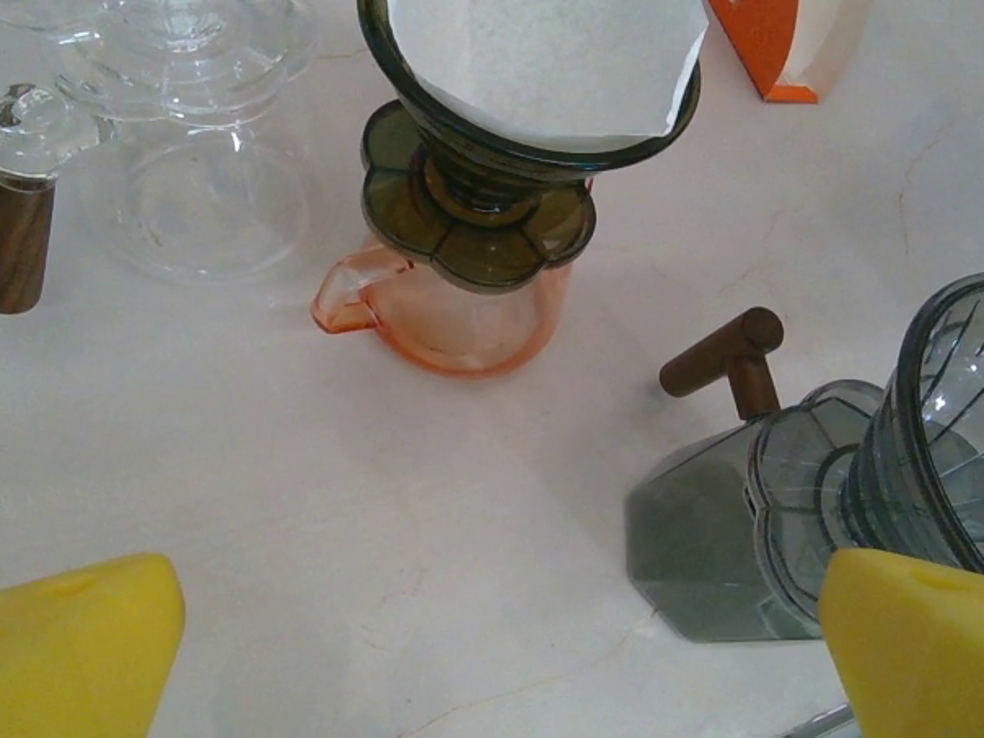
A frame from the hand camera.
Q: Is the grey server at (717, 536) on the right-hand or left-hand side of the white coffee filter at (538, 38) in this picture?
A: Right.
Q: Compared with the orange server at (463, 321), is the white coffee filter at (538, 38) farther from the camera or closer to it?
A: Closer.
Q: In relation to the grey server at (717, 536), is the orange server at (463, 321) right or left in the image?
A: Left.
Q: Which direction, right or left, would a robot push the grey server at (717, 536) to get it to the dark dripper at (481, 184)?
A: Left.
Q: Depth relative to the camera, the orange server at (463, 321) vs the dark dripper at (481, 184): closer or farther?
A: Farther.
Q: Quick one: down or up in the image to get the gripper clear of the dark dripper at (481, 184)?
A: Down.
